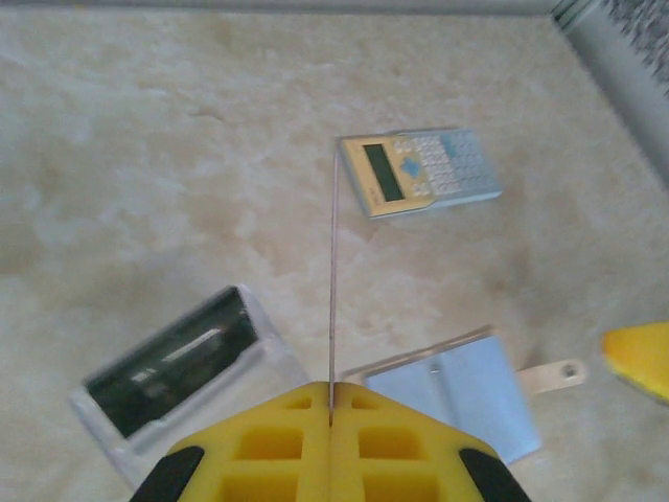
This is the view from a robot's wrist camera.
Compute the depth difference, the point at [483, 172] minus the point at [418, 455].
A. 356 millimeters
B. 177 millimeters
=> A
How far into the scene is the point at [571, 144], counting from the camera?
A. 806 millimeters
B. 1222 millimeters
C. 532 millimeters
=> C
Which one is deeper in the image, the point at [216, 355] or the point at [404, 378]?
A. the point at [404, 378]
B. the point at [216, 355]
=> A
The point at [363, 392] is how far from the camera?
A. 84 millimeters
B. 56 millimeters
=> A
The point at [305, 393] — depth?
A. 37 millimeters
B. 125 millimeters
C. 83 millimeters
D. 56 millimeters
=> C
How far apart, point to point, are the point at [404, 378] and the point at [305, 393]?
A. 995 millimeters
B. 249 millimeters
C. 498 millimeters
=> B
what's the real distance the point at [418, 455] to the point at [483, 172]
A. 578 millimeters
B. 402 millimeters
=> B
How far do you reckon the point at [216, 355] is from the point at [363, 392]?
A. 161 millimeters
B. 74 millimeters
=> A
